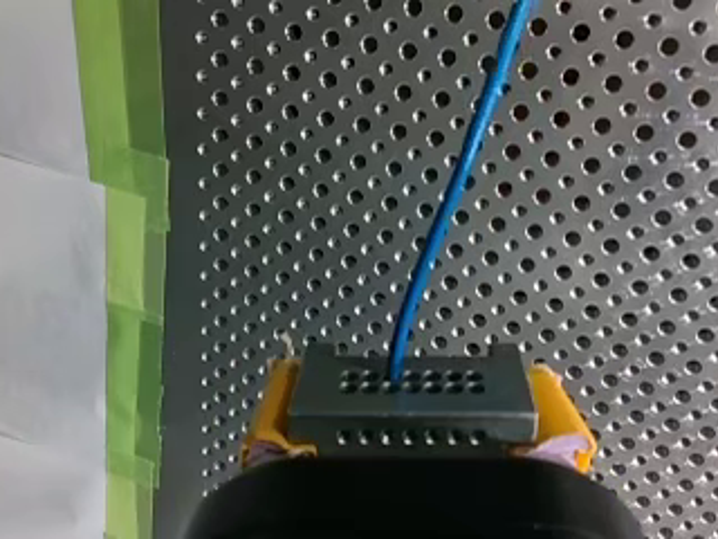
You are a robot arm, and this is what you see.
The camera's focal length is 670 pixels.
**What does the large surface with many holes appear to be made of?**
It appears to be made of metal.

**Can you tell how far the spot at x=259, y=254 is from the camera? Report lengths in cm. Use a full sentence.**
The range from the camera to the spot at x=259, y=254 is 41.0 cm.

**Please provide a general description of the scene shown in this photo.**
A grey perforated surface fills most of the view, with a blue cable running down across it to a dark grey piece with rows of holes, flanked by orange parts at the bottom. Along the left side, strips of green tape run beside a white, paper-like surface. A black rounded shape is visible at the bottom edge.

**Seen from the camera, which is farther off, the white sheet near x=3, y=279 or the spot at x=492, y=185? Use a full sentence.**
Of the white sheet near x=3, y=279 and the spot at x=492, y=185, the camera is farther from the white sheet near x=3, y=279.

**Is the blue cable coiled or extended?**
Extended, with a slight curve

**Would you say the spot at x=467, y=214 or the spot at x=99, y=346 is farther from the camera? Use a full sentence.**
When the spot at x=467, y=214 and the spot at x=99, y=346 are compared by camera distance, the farther is the spot at x=99, y=346.

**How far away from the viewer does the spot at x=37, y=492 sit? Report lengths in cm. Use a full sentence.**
By my estimate, the spot at x=37, y=492 is 56.7 cm from the camera.

